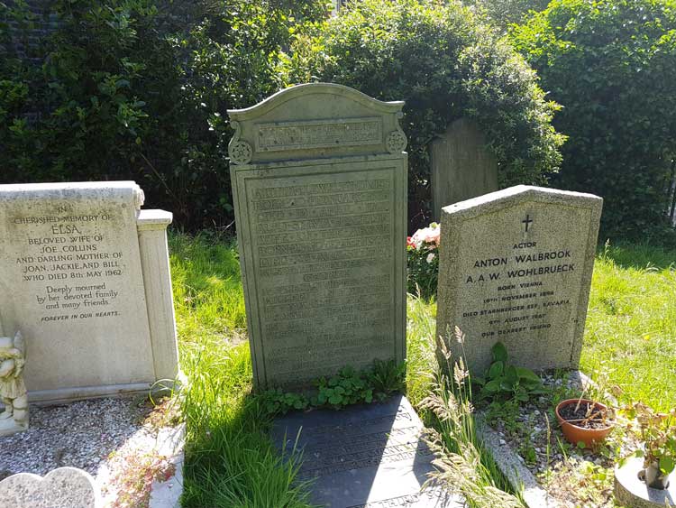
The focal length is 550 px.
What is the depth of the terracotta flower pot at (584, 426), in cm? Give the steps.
Opposite edges: (558, 424), (611, 424)
Real size ≈ 28.9 cm
Apparent size = 611 − 558 = 53 px
Distance = focal length × real size ÷ apparent size = 550 × 28.9 ÷ 53 = 299.9 cm
